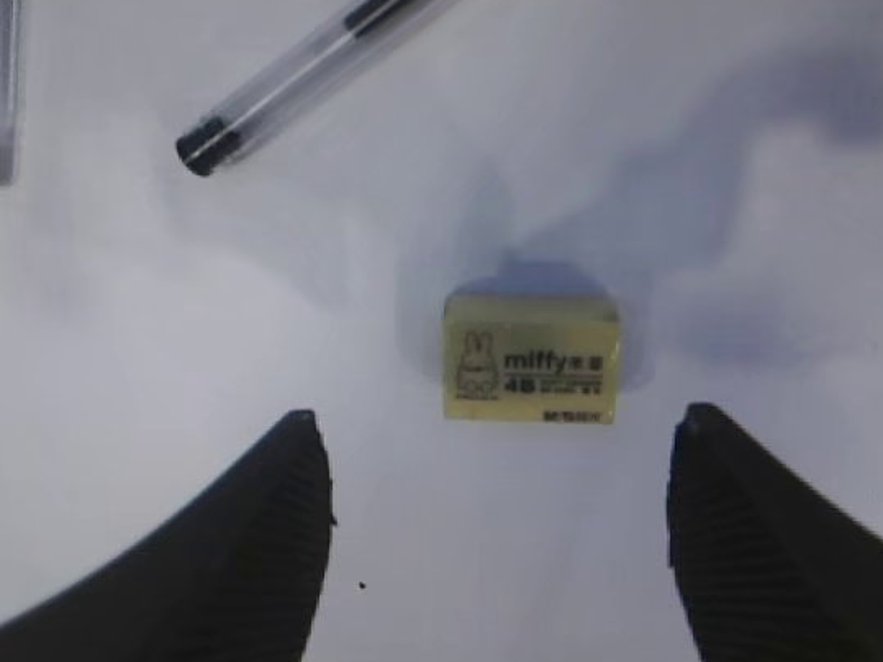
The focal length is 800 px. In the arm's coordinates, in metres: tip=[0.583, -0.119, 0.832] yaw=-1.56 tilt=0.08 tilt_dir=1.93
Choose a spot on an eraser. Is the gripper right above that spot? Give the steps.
Eraser: at (531, 361)
Going straight down, the gripper lands at: (501, 343)
Offset right in the picture ≈ 0.006 m
Offset up in the picture ≈ -0.003 m
Picture right, in the arm's axes = (cos(yaw), sin(yaw)) = (cos(-1.56), sin(-1.56)) = (0.011, -1.000)
Picture up, in the arm's axes = (-sin(yaw), cos(yaw)) = (1.000, 0.011)
Move = offset right · picture right + offset up · picture up = 0.006 · (0.011, -1.000) + (-0.003) · (1.000, 0.011) = (-0.003, -0.006) m
New position = tip + move = (0.583, -0.119) + (-0.003, -0.006) = (0.580, -0.125) m
Distance to move = √((-0.003)² + (-0.006)²) = 0.007 m
Lined up (within 0.02 m)? 0.007 < 0.02, so yes
